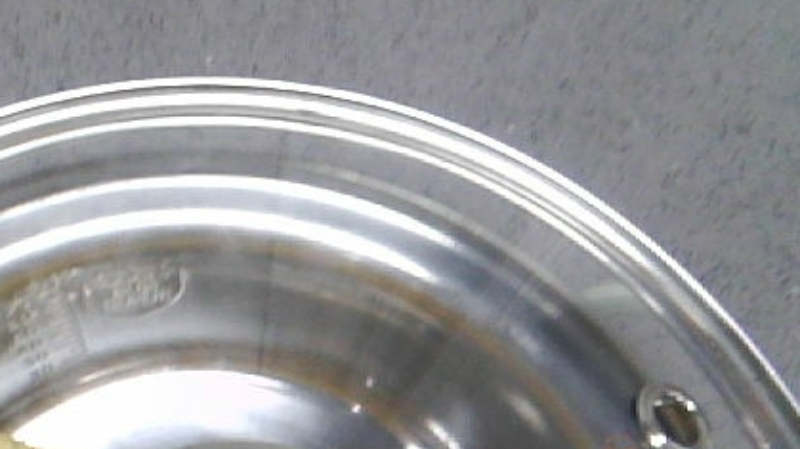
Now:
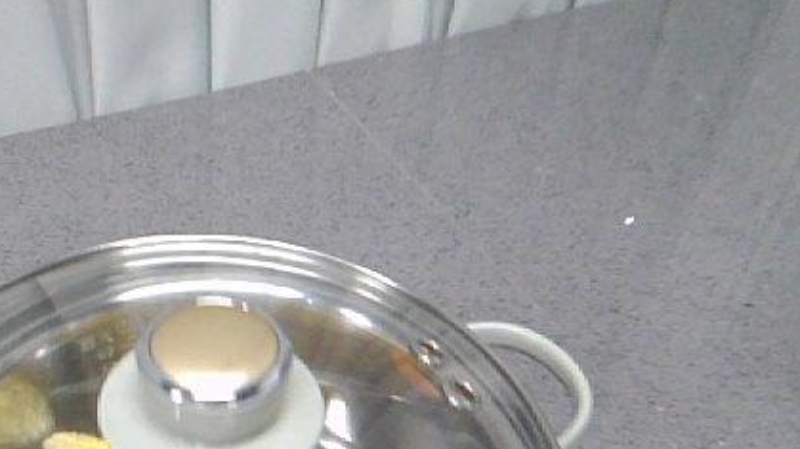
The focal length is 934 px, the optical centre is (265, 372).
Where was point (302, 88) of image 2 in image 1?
out of view
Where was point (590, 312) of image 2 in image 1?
[711, 129]
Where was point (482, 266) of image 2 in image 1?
[563, 48]
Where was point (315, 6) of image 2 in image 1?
out of view
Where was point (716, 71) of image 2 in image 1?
out of view
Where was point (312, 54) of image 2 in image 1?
out of view
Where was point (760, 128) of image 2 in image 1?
out of view
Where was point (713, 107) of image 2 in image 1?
out of view
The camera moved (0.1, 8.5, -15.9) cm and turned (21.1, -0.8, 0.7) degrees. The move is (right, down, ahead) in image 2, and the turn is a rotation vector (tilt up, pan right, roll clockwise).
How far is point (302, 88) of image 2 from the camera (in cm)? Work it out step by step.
Match in image 1: out of view, so can't triangulate
Estimated depth ~ 76.5 cm
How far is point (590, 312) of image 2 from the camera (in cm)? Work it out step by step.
Match in image 1: (711, 129)
Lens distortion: small
Corrected for the turn = (711, 129) rotated by (-21.1, 0.8, -0.7) degrees = (714, 473)
Parallax in y = 473 - 312 = 161 px
Pixels from centre = 473 - 372 = 101 px
Depth = (focal length * move down - pixels from centre * move ahead) / parallax = (934 * 8.5 - 101 * (-15.9)) / 161 = (7939 - (-1605.9)) / 161 = 9544.9 / 161 = 59.3 cm
